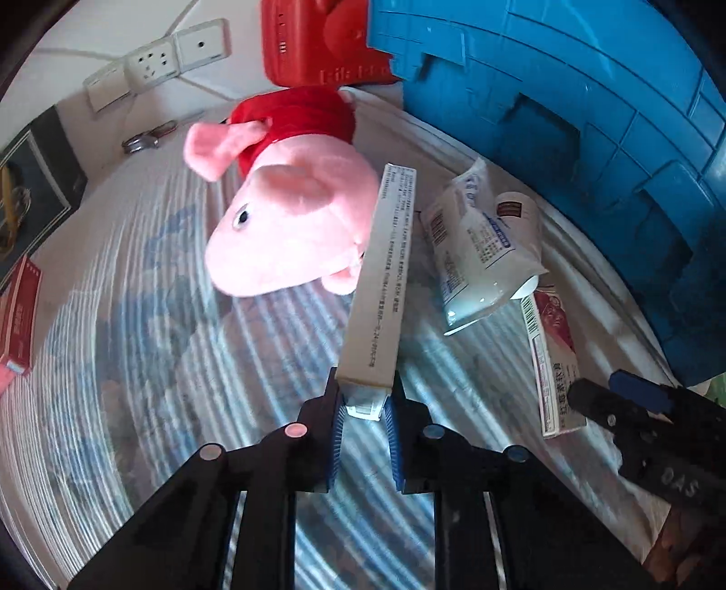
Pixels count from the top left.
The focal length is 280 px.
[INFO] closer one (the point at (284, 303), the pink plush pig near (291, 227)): pink plush pig near (291, 227)
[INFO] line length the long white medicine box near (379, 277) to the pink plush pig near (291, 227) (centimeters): 5.2
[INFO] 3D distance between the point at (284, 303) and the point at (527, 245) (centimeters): 16.0
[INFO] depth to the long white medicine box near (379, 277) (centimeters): 11.2
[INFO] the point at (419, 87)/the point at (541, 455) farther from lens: point at (419, 87)
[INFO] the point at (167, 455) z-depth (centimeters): 11.8
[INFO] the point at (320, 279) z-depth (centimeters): 18.2
